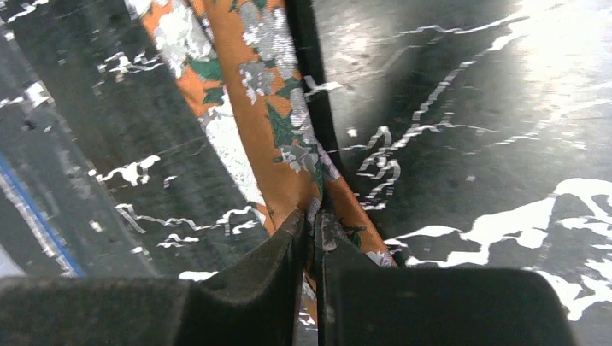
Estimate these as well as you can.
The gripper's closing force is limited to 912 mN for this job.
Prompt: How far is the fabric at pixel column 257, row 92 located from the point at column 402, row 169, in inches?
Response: 2.3 in.

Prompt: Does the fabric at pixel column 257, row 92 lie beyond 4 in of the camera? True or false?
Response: True.

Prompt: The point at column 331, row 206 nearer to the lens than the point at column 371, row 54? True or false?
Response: False.

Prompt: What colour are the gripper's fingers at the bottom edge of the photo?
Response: Black

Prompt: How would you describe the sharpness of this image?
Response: Somewhat soft and blurry

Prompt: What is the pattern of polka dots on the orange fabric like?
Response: The orange fabric has a pattern of flowers and leaves rather than polka dots.

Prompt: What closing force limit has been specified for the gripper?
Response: 912 mN

